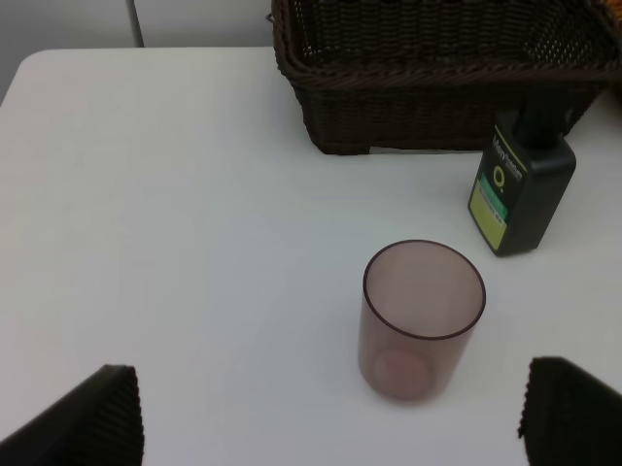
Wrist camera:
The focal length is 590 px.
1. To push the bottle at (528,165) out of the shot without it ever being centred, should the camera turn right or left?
left
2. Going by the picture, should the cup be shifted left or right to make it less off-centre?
left
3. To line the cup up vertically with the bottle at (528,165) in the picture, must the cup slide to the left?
no
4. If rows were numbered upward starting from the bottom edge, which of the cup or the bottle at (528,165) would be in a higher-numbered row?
the bottle
